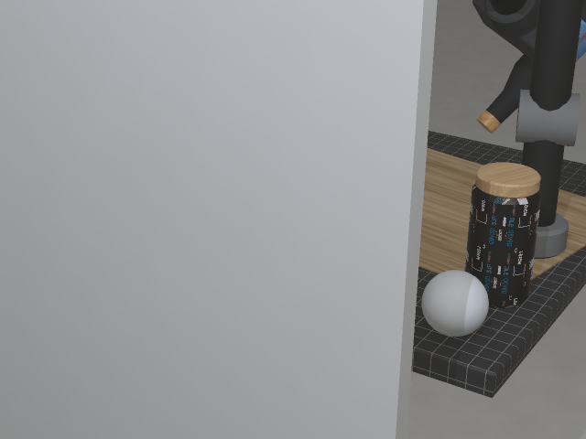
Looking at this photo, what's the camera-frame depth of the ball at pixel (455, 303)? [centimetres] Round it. 103 cm.
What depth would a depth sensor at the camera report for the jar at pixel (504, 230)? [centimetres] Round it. 108 cm.
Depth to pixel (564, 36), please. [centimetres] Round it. 112 cm.
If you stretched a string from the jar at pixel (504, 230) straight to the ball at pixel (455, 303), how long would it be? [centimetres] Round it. 10 cm.
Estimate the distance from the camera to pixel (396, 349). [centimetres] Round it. 76 cm.
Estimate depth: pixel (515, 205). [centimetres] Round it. 106 cm.
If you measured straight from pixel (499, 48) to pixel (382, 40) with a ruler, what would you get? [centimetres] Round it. 375 cm.
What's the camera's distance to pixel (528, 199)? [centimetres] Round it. 107 cm.
